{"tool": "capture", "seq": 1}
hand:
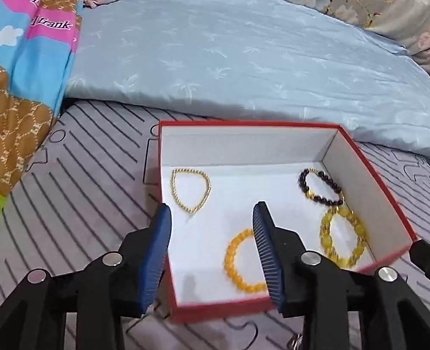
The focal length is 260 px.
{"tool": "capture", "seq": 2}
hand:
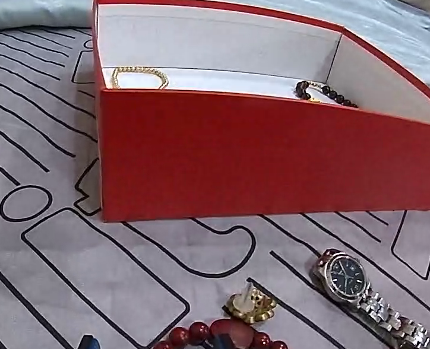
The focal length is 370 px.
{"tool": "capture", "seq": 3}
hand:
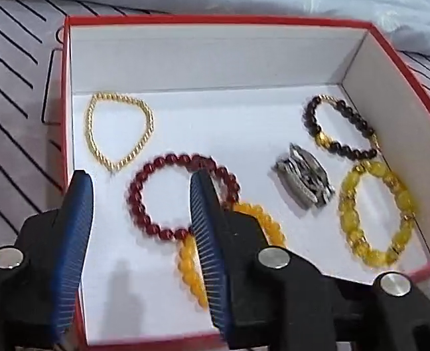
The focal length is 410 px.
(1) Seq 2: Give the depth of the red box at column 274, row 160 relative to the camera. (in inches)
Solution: The depth is 6.3 in.
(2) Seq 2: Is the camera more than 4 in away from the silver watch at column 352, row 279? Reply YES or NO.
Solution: YES
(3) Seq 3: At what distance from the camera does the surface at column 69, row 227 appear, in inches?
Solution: Roughly 3.6 in from the viewpoint.
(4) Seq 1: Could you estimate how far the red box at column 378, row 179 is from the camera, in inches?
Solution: The depth is 10.0 in.
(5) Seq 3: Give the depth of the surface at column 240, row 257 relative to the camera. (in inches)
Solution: 3.5 in or so.
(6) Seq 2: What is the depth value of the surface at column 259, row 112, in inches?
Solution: Roughly 5.5 in from the viewpoint.
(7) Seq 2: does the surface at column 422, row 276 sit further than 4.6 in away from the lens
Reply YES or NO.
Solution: YES
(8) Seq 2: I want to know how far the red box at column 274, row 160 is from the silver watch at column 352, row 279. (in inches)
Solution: I'd say 2.5 in.
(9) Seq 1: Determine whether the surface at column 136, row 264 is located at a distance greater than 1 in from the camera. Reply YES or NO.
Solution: YES
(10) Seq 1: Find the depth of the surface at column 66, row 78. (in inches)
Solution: The depth is 13.2 in.
